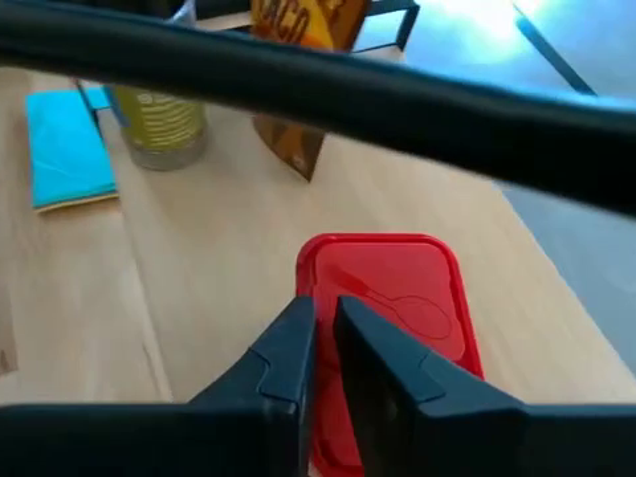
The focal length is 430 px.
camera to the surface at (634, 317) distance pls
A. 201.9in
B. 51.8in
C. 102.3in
B
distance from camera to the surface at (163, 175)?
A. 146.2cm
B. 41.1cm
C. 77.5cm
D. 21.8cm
D
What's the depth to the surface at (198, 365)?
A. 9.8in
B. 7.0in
B
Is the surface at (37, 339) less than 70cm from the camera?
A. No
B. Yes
B
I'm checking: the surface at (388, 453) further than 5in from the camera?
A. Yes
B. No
B
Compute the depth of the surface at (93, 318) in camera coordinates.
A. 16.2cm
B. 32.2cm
B
